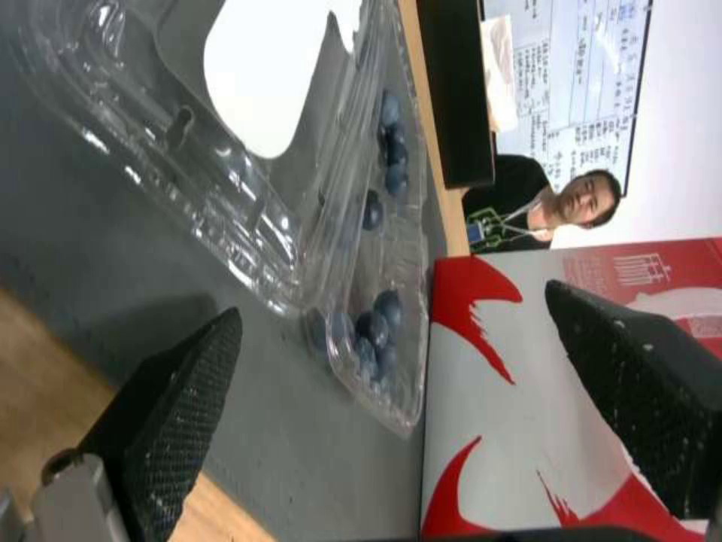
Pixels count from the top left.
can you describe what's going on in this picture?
an open clear plastic clamshell with some dark blue, berry-like balls in it sits on a dark grey surface, next to something with a red and white design. the view is tilted, and a person in a dark top with a lanyard is in the background.
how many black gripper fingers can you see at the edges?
two of them
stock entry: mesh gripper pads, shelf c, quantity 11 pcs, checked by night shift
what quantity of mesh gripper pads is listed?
the entry lists 11 pcs.
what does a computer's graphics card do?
it processes the images and video that get shown on the screen.
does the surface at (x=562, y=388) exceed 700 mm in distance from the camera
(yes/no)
No.
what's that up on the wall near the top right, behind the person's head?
it's a whiteboard with handwriting on it.
